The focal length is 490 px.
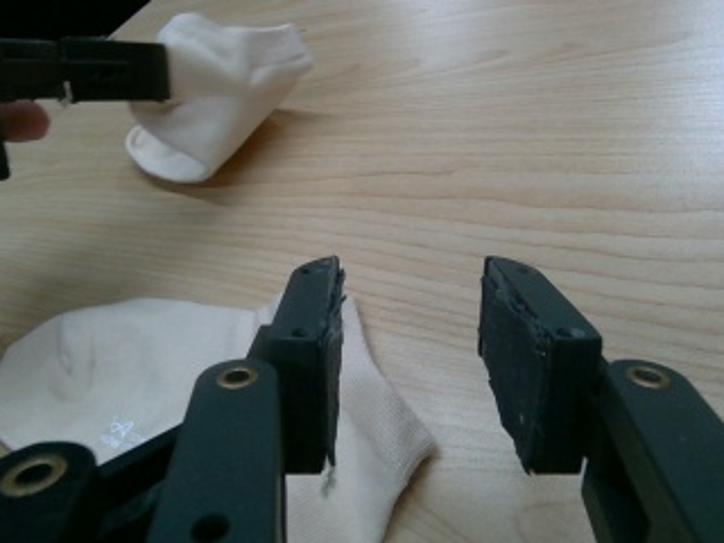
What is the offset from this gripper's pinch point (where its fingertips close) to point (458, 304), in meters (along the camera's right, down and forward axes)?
(0.022, 0.005, 0.060)

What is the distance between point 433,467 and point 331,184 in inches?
5.70

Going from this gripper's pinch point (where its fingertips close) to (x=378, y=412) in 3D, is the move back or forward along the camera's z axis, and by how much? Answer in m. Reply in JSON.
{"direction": "forward", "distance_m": 0.036}

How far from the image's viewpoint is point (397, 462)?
13.5cm

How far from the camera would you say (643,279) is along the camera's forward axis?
0.154 m

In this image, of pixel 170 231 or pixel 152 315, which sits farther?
pixel 170 231

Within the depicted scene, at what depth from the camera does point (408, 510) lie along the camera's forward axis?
13.6 centimetres

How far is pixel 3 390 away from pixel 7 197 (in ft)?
0.667

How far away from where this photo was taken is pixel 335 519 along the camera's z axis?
136mm

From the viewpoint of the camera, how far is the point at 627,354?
0.462 feet

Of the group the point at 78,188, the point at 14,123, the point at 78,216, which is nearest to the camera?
the point at 14,123

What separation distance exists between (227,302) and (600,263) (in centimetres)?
14.8

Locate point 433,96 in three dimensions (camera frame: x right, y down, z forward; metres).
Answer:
(0.038, -0.092, 0.258)

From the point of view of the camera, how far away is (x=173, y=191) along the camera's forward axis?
0.289m

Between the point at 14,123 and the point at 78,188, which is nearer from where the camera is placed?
the point at 14,123

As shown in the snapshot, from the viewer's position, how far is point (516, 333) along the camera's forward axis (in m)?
0.083

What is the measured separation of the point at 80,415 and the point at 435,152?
0.612ft

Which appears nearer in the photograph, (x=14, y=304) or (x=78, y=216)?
(x=14, y=304)

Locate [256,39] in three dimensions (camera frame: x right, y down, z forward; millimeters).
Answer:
(-52, -114, 242)

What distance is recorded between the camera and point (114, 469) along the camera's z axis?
0.064 metres

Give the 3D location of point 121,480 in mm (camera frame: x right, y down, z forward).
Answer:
(-31, 27, 64)

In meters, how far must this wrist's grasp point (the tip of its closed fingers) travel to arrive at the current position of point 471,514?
0.063

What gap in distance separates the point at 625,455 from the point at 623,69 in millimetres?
214

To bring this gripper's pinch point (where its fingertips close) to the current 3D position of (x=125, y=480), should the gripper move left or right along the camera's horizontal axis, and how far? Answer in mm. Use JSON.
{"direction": "left", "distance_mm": 42}

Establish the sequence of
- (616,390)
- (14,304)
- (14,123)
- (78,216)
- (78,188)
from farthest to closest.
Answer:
(78,188) > (78,216) > (14,304) > (14,123) > (616,390)

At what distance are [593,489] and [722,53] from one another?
21.8cm

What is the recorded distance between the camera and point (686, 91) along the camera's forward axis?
19.8 cm
